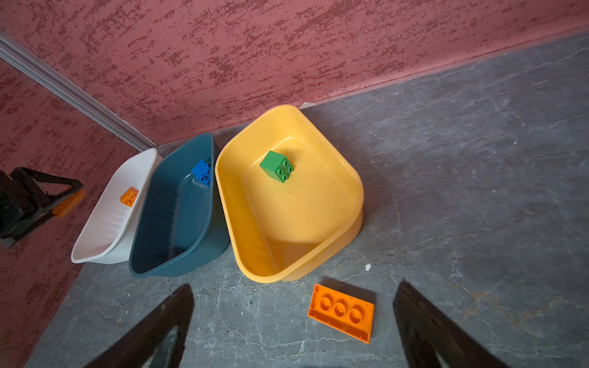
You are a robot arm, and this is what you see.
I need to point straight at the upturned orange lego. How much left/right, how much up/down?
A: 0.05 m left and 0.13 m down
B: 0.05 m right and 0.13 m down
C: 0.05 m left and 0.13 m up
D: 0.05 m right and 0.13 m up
B
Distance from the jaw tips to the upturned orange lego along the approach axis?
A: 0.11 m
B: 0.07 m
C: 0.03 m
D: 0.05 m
B
